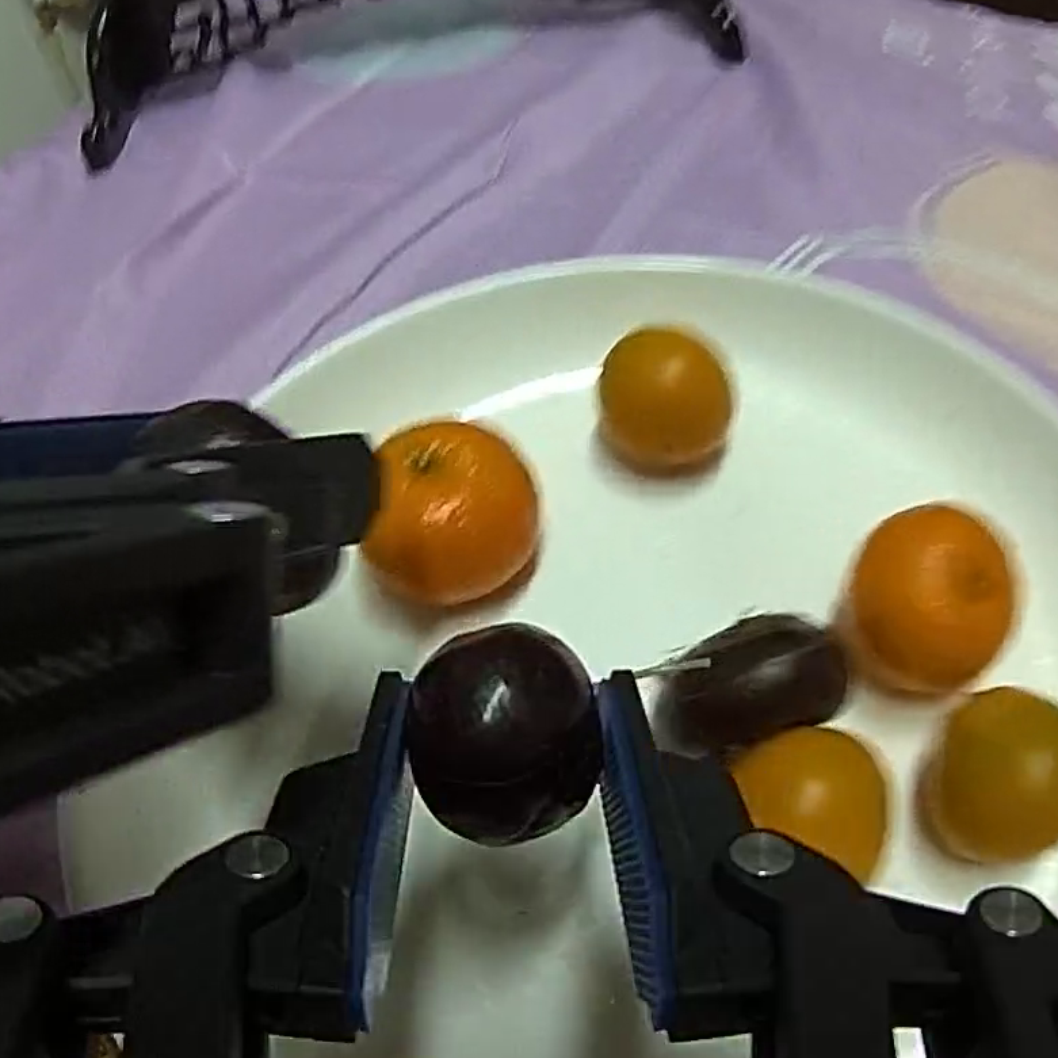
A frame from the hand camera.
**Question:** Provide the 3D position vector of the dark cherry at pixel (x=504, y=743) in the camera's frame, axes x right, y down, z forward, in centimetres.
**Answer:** (-0.1, 3.3, 10.3)

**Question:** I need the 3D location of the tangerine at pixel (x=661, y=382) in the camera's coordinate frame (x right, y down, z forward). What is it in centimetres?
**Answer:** (3.7, -2.6, 20.2)

